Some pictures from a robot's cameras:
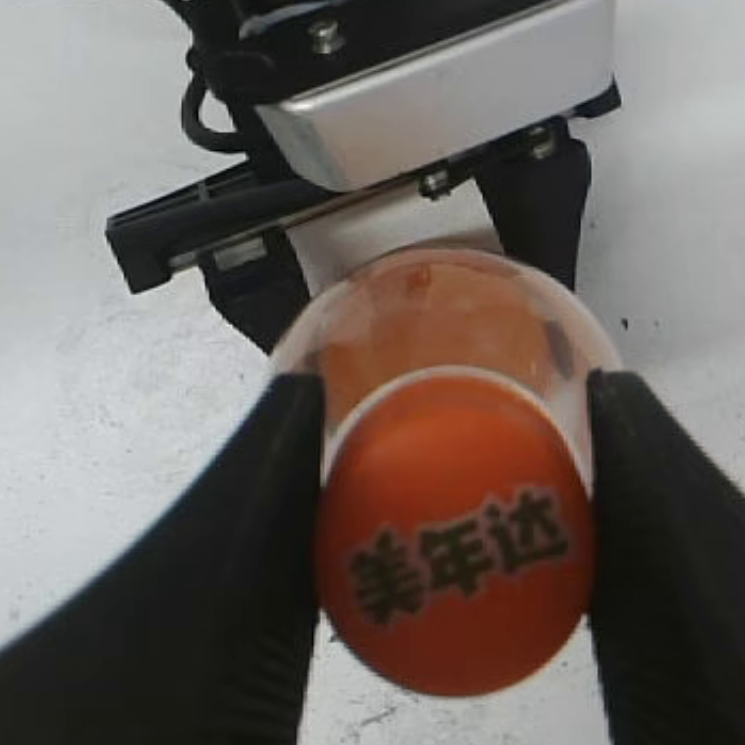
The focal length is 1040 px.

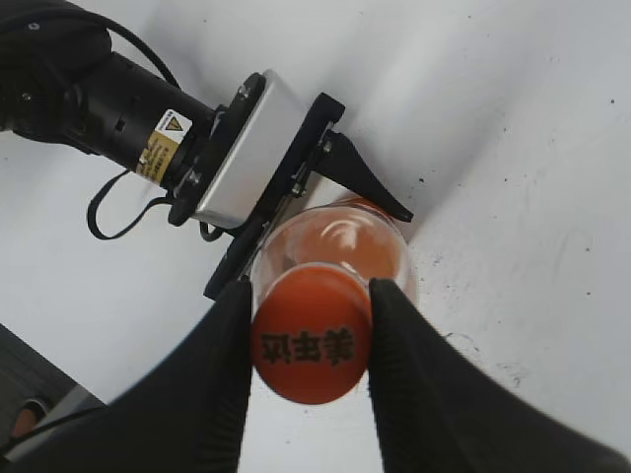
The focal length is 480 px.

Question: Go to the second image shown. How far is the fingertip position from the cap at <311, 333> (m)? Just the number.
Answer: 0.018

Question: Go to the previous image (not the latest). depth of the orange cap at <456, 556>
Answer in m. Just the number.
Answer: 0.098

